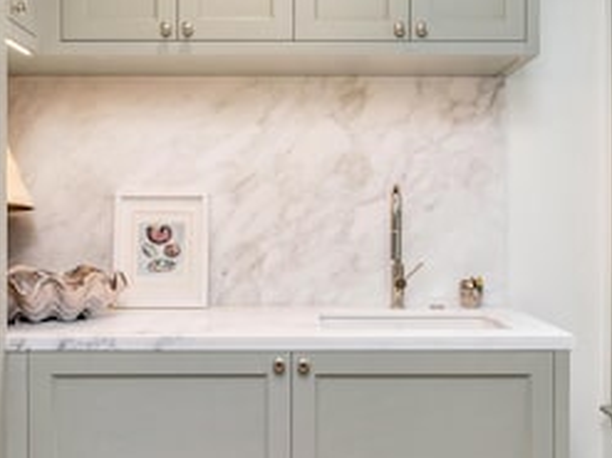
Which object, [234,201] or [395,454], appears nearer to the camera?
[395,454]

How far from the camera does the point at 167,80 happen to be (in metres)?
2.54

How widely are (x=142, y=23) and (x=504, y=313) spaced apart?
132cm

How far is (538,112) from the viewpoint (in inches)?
102

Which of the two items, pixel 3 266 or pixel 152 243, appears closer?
pixel 3 266

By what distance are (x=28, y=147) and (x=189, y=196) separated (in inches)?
21.0

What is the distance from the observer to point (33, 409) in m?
1.93

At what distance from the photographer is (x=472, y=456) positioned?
1974 millimetres

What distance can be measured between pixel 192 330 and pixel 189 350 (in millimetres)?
77

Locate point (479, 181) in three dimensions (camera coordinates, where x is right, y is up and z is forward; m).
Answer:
(0.54, 0.15, 2.59)

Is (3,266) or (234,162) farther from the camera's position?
(234,162)

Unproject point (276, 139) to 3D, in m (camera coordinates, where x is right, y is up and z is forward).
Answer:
(-0.10, 0.28, 2.55)

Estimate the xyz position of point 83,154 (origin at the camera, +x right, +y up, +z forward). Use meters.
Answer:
(-0.70, 0.24, 2.53)

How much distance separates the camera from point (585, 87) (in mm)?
2584

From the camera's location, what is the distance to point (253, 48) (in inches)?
85.4

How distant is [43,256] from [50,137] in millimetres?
375

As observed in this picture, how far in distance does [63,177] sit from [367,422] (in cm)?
124

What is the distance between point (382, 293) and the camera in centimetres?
258

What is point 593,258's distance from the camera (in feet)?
8.53

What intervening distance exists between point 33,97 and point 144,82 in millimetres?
353

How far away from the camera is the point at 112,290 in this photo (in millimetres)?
2238
